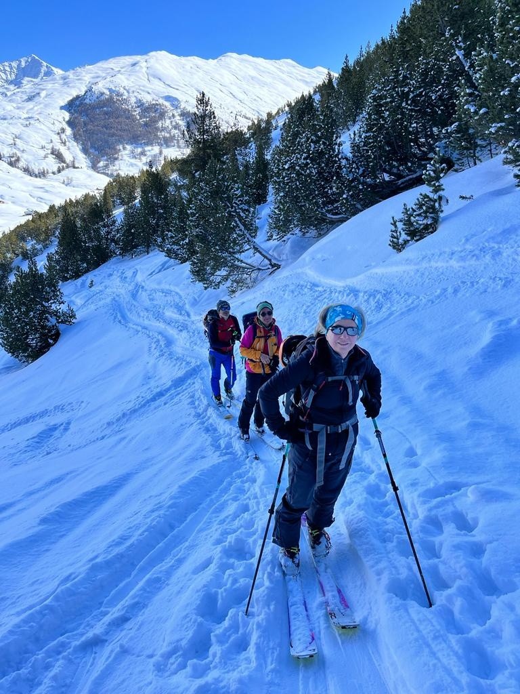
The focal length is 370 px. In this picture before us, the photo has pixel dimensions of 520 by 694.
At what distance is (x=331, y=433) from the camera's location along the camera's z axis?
113 inches

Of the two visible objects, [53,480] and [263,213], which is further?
[263,213]

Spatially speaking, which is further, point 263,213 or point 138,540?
point 263,213

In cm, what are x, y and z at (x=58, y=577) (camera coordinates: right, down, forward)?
(-202, 231, 373)

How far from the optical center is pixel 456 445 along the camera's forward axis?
442cm

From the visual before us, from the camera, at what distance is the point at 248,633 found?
116 inches

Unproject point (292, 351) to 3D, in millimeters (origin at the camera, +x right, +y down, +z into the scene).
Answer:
(283, 38, 3215)

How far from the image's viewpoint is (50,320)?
26125mm

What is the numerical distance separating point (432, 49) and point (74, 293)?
36481mm

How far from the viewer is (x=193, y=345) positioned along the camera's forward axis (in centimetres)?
1295

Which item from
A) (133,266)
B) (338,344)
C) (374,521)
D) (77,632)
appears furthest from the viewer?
(133,266)

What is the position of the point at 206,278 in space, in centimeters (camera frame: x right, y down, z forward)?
(-293, -371, 2031)

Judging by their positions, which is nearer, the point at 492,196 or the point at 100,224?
the point at 492,196

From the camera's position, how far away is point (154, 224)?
42406mm

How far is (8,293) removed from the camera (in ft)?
89.2

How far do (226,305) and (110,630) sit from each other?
4931mm

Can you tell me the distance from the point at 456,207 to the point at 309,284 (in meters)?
5.15

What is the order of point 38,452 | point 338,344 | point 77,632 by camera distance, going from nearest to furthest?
1. point 338,344
2. point 77,632
3. point 38,452

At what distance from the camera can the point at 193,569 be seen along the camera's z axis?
3658mm

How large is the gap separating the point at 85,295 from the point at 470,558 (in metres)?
38.2

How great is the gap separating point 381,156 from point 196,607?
21.8m

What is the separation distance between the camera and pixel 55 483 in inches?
245

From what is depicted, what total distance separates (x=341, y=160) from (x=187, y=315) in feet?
39.8
